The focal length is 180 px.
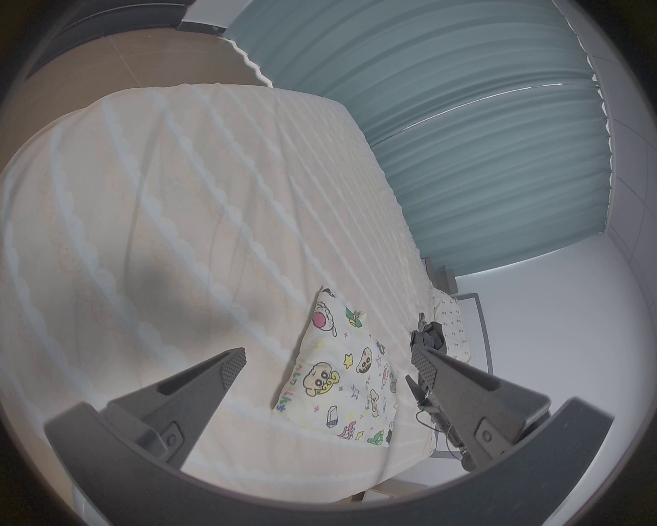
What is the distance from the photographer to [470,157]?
96.7 centimetres

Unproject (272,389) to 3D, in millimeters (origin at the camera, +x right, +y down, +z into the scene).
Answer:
(-64, 148, 176)

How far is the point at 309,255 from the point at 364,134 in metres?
1.29

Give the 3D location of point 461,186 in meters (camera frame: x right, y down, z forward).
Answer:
(1.074, -0.618, 1.142)

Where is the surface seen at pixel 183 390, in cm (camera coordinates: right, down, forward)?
(-4.8, 4.3, 4.0)

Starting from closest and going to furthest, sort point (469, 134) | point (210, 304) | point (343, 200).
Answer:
point (210, 304) → point (343, 200) → point (469, 134)

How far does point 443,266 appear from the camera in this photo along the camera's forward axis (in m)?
1.82

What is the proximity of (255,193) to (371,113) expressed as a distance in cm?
130.4

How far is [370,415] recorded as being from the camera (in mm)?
239

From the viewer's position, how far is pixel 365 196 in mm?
614

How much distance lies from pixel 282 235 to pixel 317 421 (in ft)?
0.84

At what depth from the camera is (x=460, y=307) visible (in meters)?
1.50

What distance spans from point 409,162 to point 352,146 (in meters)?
0.75

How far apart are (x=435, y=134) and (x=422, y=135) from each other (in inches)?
3.67

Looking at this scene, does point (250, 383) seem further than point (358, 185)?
No

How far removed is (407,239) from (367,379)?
0.97 metres

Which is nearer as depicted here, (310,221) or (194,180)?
(194,180)

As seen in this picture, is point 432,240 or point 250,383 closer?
point 250,383

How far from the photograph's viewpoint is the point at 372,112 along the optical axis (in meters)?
1.00

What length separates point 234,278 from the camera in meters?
0.18

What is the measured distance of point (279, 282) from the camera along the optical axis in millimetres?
235

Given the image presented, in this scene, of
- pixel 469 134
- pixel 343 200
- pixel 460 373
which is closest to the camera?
pixel 460 373

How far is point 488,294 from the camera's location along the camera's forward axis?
1.40 meters
